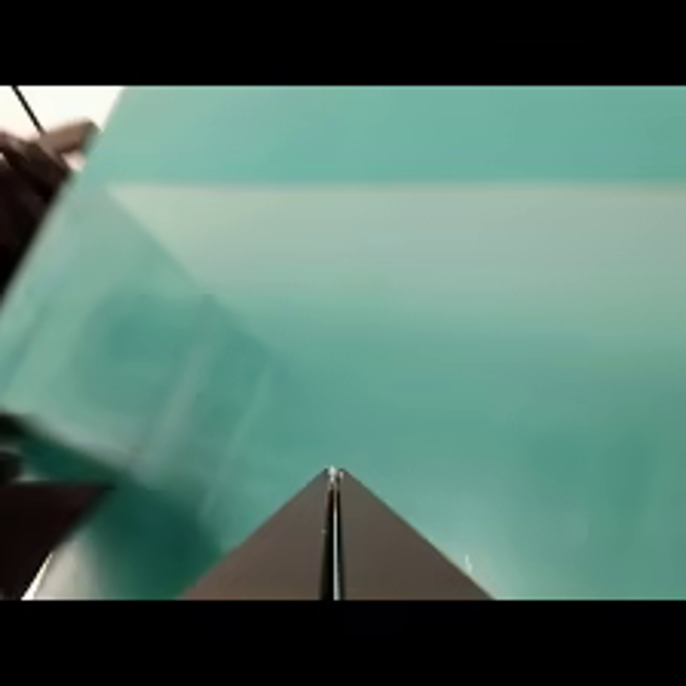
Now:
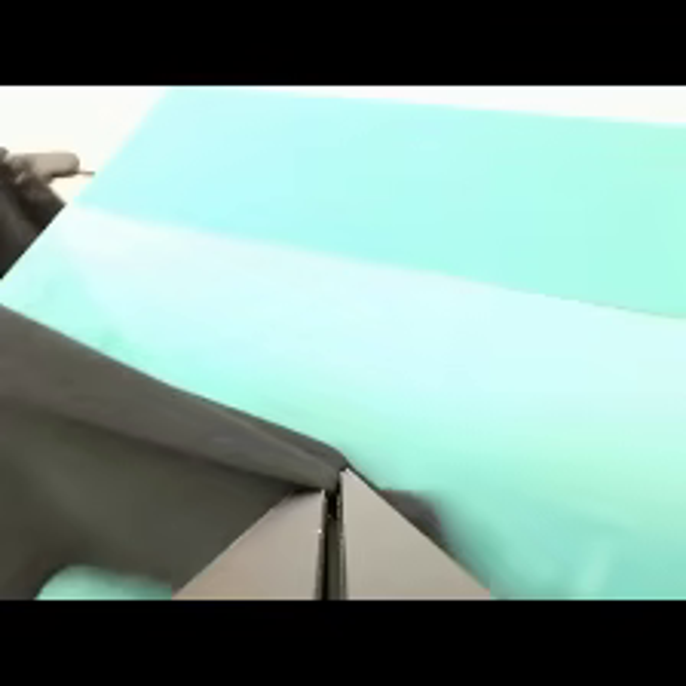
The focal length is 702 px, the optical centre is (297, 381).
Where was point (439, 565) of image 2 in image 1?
on the gripper
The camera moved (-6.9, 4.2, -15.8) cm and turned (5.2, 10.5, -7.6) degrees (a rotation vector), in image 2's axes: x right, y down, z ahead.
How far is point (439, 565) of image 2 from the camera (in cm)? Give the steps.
In image 1: it moves with the camera, so can't triangulate
Depth ≈ 11.8 cm
